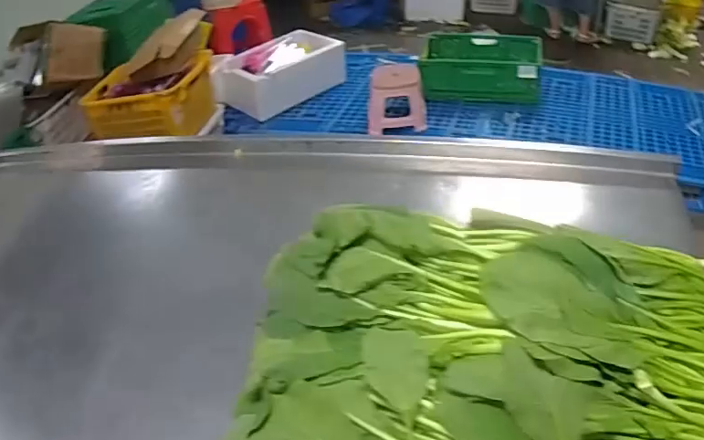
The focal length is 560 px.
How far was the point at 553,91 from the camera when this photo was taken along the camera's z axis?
270.0 centimetres

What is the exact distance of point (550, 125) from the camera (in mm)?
2396

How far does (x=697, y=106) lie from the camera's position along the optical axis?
2.532m

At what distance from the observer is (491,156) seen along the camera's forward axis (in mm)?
1117

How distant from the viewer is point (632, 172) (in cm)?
103.2

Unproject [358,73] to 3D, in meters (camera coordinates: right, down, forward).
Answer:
(-0.001, -0.779, 2.979)

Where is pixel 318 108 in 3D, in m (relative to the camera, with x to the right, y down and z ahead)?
(-0.193, -0.552, 2.819)

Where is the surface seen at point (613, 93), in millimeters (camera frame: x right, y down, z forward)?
(1328, -694, 2672)

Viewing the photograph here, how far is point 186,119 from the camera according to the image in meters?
2.460

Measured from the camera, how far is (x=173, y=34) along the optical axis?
2.303 meters

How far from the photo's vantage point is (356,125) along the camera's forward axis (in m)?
2.609

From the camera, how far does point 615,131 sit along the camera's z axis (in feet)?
7.727

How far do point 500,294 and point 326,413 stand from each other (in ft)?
0.701
